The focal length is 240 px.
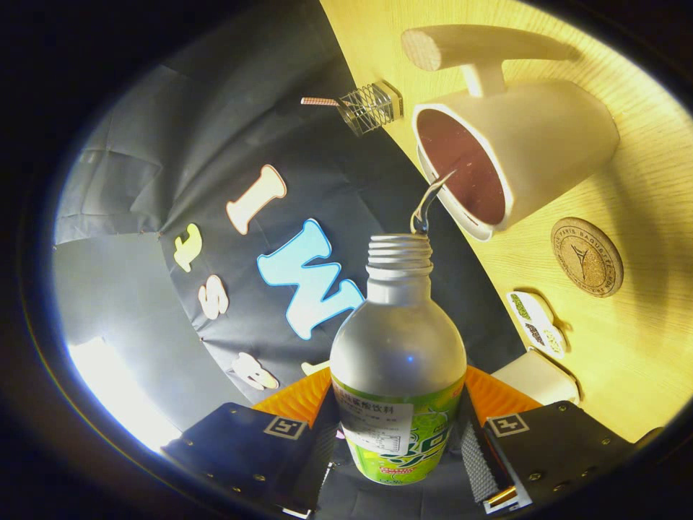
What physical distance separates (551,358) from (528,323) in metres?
0.122

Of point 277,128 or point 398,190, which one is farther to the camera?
point 277,128

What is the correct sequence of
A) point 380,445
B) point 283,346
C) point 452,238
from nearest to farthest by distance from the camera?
point 380,445, point 452,238, point 283,346

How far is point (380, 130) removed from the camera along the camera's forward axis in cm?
63.7

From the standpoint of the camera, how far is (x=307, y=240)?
73.5 centimetres

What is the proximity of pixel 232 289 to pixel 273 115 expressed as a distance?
2.735ft

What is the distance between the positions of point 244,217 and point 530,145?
3.010 ft

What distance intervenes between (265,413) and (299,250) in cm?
69.1

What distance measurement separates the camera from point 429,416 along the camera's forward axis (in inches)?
3.03

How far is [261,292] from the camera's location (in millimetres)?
825

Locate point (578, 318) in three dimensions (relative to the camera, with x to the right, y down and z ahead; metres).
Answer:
(0.324, 0.097, 0.205)

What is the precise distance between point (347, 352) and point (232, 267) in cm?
91.9

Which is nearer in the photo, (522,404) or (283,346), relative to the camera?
(522,404)

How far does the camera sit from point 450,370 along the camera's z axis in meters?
0.081

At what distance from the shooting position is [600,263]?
0.125 m

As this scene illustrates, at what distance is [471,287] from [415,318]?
0.578m

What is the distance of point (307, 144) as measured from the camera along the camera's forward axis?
728mm

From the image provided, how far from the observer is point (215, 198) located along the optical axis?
912mm

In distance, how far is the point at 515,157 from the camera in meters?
0.070

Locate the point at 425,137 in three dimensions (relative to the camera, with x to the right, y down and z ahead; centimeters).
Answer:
(4.7, -9.4, 13.1)

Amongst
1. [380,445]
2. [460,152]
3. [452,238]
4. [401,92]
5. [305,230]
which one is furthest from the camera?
[305,230]

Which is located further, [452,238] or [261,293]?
[261,293]

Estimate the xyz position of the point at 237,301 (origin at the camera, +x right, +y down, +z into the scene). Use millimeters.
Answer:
(-456, 184, 885)
